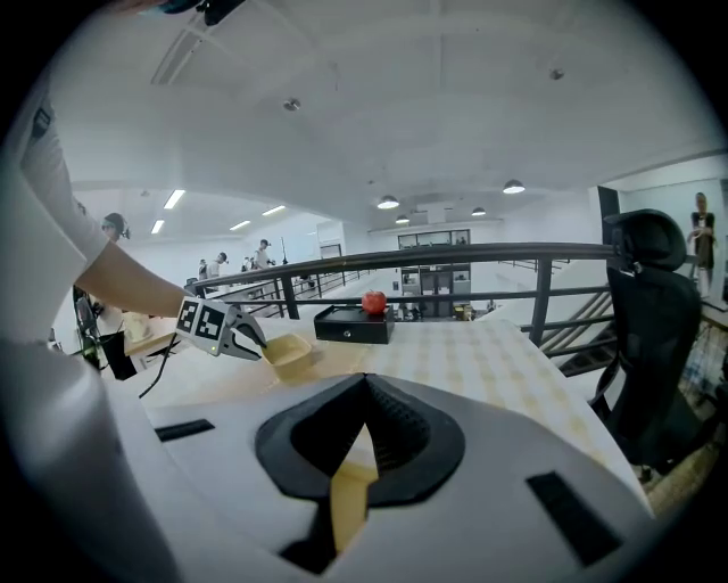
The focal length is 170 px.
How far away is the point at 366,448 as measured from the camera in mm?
213

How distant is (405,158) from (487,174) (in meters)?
2.561

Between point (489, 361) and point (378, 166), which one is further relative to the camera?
point (378, 166)

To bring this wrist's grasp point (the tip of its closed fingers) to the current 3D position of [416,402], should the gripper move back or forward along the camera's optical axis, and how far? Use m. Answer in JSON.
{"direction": "back", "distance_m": 0.035}

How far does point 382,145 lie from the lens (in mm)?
3077

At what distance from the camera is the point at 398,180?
4491mm

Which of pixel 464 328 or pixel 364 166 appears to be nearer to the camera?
pixel 464 328

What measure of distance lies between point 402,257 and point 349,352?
47.7 centimetres

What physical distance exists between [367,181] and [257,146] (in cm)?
317.3

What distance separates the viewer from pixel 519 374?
1.007 ft

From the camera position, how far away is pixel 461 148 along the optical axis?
10.036 ft

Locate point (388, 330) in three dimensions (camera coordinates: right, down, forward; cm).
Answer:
(6.7, 13.6, 54.4)

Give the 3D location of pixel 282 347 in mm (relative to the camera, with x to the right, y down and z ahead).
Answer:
(-277, 192, 511)

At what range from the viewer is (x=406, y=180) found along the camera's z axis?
4.500m

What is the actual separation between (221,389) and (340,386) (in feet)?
1.668

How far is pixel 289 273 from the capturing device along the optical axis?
1.018 metres

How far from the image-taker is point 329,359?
19.51 inches

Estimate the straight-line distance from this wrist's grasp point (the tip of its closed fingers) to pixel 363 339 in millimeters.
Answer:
443

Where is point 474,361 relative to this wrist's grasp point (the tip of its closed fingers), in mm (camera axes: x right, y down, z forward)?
(293, 141, 290)

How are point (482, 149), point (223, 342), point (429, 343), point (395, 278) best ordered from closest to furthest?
point (223, 342)
point (429, 343)
point (482, 149)
point (395, 278)

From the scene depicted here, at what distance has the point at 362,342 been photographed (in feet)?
1.767

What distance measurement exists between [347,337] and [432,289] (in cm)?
741.6

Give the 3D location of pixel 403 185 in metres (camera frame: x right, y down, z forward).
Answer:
(1.087, -3.170, 4.734)

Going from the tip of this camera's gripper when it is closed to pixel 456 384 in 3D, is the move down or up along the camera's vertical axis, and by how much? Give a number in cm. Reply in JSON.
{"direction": "down", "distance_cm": 16.4}

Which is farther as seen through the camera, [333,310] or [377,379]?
[333,310]

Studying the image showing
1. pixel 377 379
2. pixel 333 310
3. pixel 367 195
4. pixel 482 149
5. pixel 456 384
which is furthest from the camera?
pixel 367 195

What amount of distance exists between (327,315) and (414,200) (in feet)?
20.026
